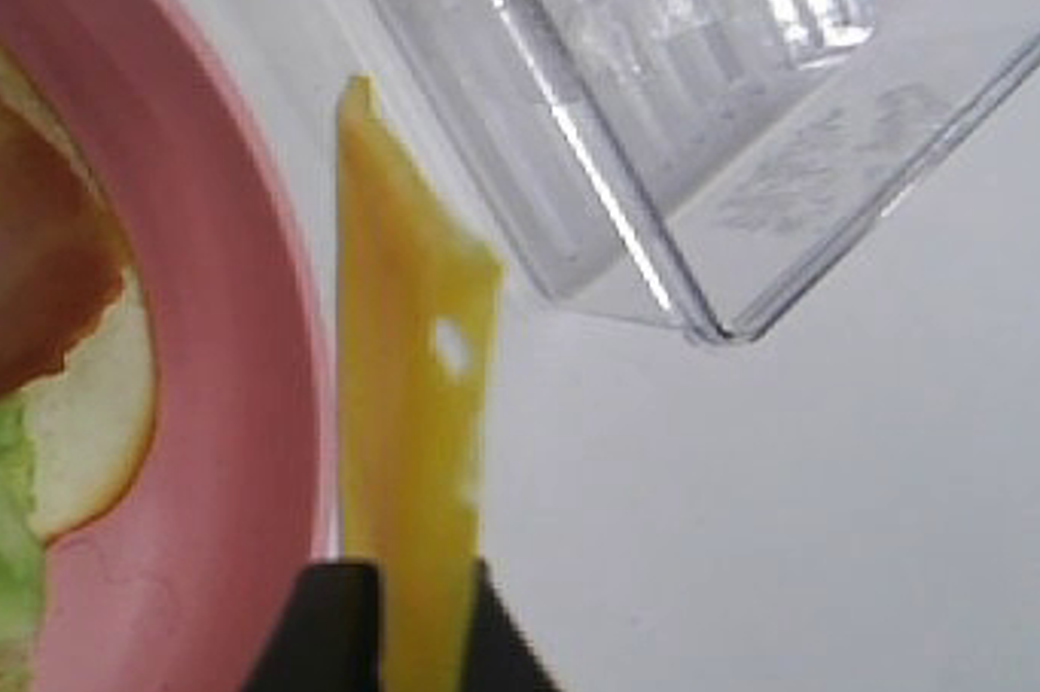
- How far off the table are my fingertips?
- 14.3 cm
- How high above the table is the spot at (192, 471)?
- 1.7 cm
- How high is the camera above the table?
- 24.7 cm
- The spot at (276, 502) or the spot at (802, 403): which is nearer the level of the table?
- the spot at (802, 403)
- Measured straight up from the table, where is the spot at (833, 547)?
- 0.0 cm
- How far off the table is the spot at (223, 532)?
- 1.9 cm
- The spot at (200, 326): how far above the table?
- 1.8 cm
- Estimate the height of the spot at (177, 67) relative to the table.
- 3.0 cm
